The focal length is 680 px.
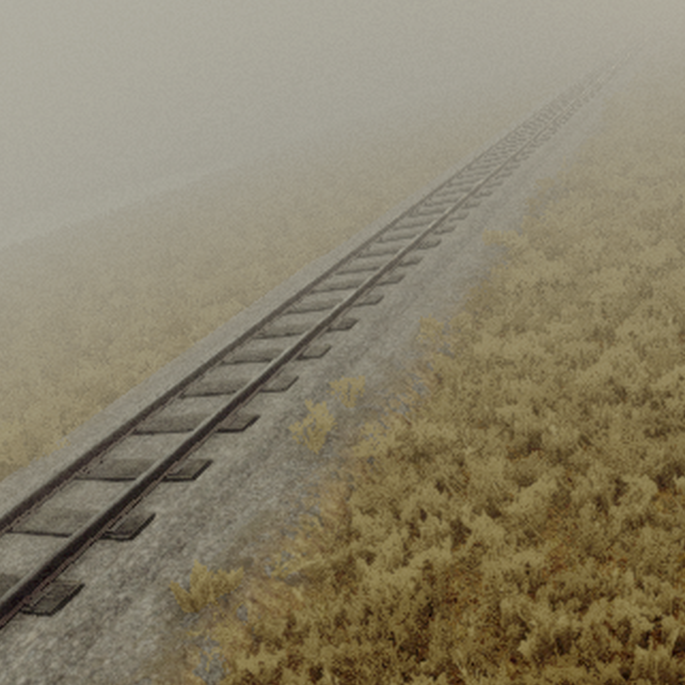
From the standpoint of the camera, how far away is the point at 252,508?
7.61 meters

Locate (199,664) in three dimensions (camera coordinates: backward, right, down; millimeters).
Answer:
(-5821, -1203, 2773)

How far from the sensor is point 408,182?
25823mm

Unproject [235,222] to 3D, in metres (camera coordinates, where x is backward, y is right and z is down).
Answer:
(-29.02, -4.12, -4.73)

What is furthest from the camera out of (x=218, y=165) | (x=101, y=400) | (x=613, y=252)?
(x=218, y=165)

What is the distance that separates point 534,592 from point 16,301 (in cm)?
2361

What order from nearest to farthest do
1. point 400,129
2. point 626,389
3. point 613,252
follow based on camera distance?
point 626,389, point 613,252, point 400,129

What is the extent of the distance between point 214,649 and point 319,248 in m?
14.3

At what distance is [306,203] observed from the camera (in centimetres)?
2685

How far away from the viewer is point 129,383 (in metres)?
13.6

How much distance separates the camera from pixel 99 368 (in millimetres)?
14312

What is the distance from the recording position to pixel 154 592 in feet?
22.1

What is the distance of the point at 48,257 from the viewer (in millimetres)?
32902

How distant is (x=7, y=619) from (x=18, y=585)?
1.07 ft

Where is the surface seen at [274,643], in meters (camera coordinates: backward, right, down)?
(-6.15, -0.61, 2.76)

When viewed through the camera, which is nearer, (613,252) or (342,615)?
(342,615)

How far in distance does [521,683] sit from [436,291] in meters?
8.71

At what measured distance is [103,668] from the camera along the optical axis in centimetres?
593

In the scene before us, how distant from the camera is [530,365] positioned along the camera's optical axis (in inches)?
379

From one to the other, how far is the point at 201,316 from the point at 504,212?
7789 mm

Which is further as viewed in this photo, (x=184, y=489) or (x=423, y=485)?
(x=184, y=489)

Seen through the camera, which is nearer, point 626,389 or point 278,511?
point 278,511

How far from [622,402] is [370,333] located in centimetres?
473
